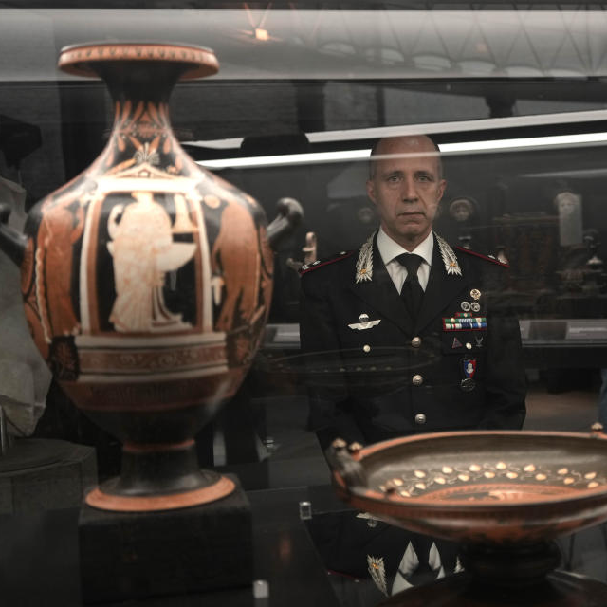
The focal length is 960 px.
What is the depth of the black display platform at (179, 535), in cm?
176.7
